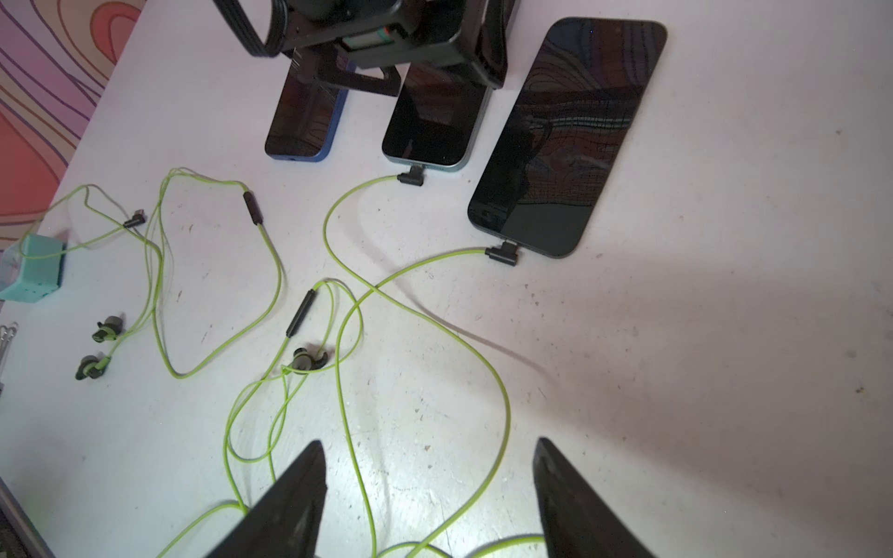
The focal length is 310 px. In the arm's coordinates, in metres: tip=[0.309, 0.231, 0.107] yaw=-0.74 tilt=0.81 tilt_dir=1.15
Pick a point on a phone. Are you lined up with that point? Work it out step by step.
Phone: at (550, 163)
Going straight down, the gripper lands at: (484, 420)
Error right in the picture: about 0.050 m
Error up in the picture: about 0.144 m
Picture right, in the arm's axes = (cos(yaw), sin(yaw)) = (cos(-0.74), sin(-0.74)) = (0.738, -0.674)
Picture up, in the arm's axes = (-sin(yaw), cos(yaw)) = (0.674, 0.738)
Move = error right * picture right + error up * picture up = 0.050 * (0.738, -0.674) + 0.144 * (0.674, 0.738) = (0.134, 0.073) m
New position = tip + move = (0.309, 0.231) + (0.134, 0.073) = (0.443, 0.304) m
Length of the move = sqrt(0.134^2 + 0.073^2) = 0.153 m
Lined up (within 0.02 m)? 0.153 >= 0.02, so no
